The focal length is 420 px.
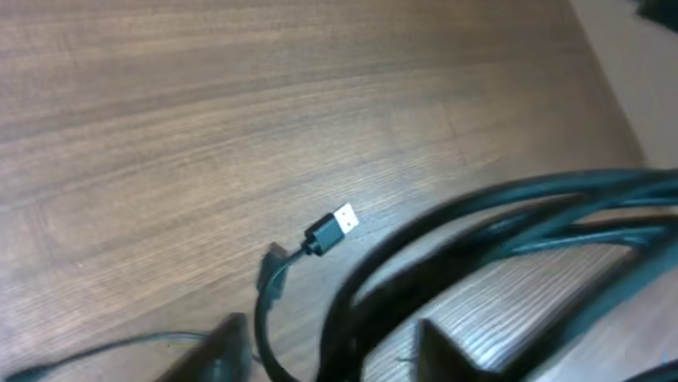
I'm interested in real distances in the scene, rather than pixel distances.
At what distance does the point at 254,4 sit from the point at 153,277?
294mm

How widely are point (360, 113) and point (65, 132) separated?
0.28m

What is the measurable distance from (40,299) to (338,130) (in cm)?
29.6

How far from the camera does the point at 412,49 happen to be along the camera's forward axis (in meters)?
0.54

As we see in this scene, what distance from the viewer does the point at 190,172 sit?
14.05 inches

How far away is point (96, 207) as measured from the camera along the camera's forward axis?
0.31m

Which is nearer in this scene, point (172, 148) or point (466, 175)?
point (172, 148)

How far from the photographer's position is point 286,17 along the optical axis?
0.46 m

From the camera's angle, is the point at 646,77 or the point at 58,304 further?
the point at 646,77

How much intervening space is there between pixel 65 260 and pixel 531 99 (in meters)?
0.64

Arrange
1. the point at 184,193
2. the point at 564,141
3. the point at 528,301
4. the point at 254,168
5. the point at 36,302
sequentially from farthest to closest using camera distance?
the point at 564,141 > the point at 528,301 > the point at 254,168 > the point at 184,193 > the point at 36,302

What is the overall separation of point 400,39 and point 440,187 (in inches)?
7.80

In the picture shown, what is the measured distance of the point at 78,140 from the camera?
1.052ft

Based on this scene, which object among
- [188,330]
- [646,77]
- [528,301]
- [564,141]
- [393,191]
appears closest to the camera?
[188,330]

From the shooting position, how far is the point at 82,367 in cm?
28.3

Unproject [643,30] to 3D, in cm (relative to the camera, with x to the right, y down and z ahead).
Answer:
(53.8, -28.4, 73.4)

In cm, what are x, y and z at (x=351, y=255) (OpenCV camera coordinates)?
(1.2, 6.3, 41.3)

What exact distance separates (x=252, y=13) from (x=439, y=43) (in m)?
0.27

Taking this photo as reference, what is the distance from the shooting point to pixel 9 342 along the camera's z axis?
268 millimetres

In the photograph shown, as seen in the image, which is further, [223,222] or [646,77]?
[646,77]

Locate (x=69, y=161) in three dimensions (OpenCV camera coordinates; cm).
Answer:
(-20.4, -2.3, 31.4)

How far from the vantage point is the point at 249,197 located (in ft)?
1.24

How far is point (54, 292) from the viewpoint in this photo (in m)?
0.29
